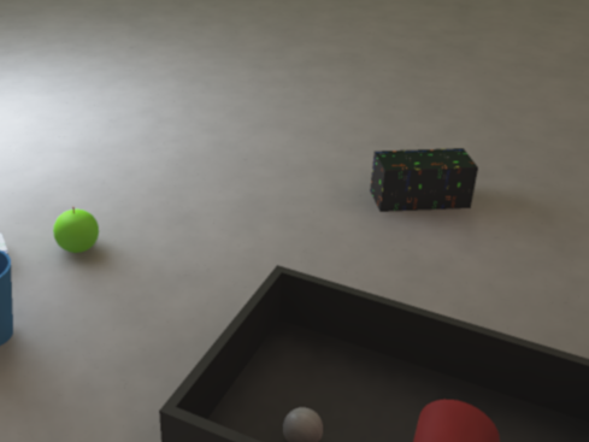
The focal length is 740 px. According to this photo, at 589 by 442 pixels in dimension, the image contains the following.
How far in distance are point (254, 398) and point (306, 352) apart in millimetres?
95

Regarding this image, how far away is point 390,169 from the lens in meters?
1.114

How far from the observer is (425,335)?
32.92 inches

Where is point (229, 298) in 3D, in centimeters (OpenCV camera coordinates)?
(-8.4, 9.9, 95.3)

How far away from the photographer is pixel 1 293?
81.7 centimetres

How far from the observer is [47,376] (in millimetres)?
818

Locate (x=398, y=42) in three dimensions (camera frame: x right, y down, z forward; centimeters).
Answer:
(25.6, -44.1, 183.6)

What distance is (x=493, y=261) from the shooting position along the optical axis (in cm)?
105.0

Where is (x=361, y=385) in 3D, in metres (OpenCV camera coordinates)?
(0.074, 0.182, 0.829)

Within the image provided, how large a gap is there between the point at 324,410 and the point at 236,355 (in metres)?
0.110

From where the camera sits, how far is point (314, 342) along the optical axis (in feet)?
2.903

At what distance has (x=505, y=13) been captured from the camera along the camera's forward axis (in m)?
2.077

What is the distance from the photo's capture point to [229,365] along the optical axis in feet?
2.612

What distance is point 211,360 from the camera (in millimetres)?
746
